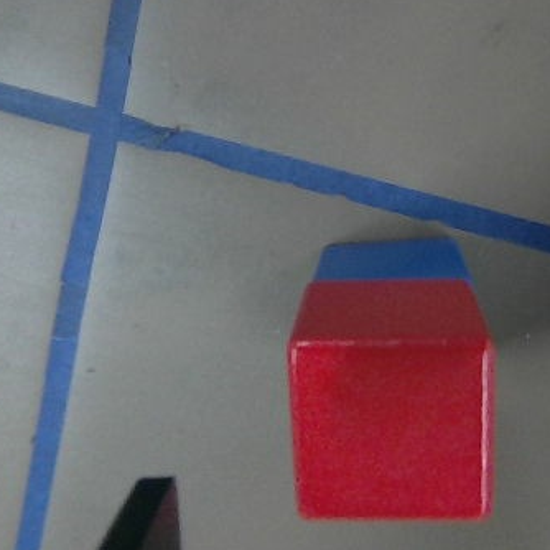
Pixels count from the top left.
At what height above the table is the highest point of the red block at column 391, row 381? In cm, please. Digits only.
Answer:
9.9
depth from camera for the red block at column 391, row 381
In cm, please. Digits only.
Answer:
18.5
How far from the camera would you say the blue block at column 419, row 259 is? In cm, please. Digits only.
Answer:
25.0
